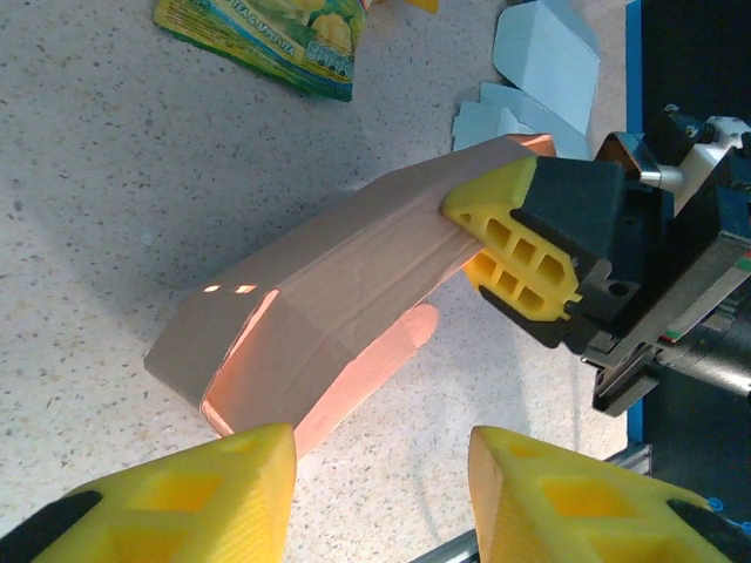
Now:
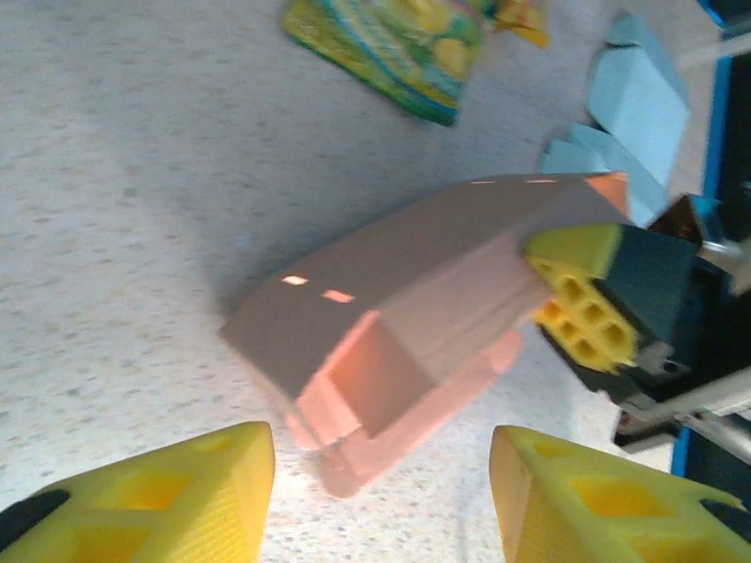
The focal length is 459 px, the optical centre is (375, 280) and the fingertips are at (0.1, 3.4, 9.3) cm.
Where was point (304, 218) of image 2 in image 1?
[211, 209]
